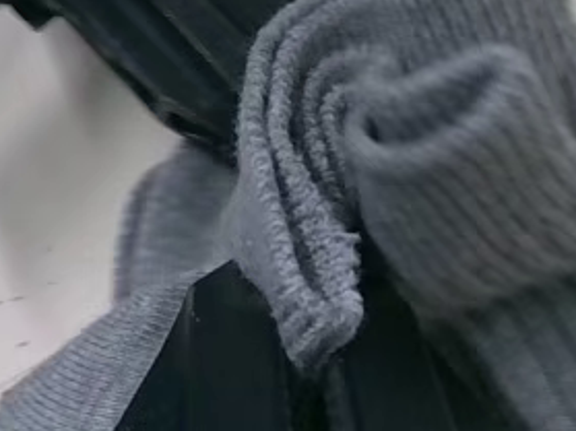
the spot at <164, 205> depth value = 5.3 inches
direct distance the rolled ribbed cuff at <440, 203>–the spot at <508, 75> = 0.5 inches
est. distance the spot at <172, 5> to the spot at <283, 62> = 2.3 inches
the spot at <376, 273> to the spot at <149, 238> straight line = 2.5 inches
farther of the spot at <172, 5> and the rolled ribbed cuff at <440, 203> = The spot at <172, 5>
front-most of the spot at <508, 75>, the spot at <100, 139> = The spot at <508, 75>
measured distance the spot at <164, 205> to the spot at <100, 139> = 2.8 inches
